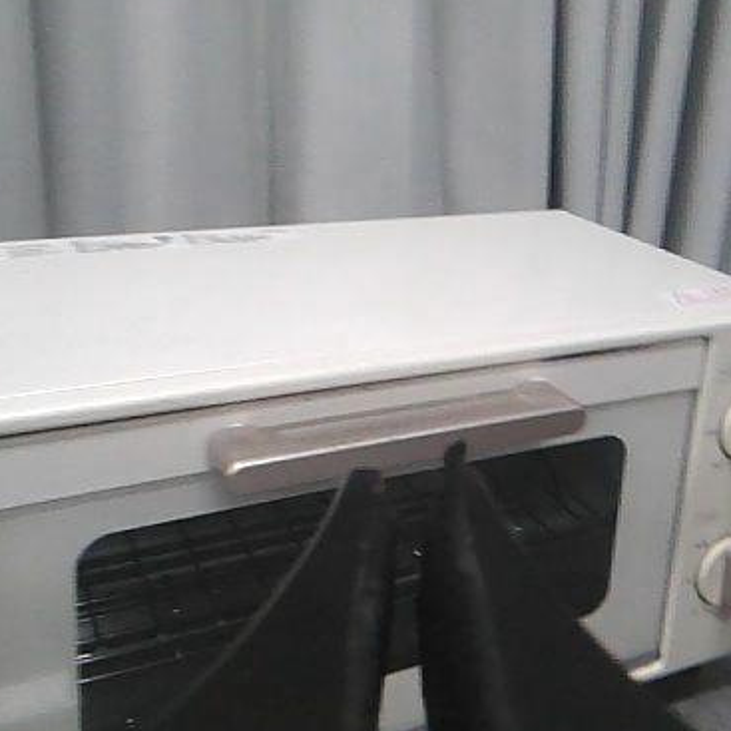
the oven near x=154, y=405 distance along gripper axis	17.5 centimeters
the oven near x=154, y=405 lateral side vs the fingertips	left
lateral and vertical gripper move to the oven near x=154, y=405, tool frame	7.8 centimeters to the left; 7.8 centimeters down
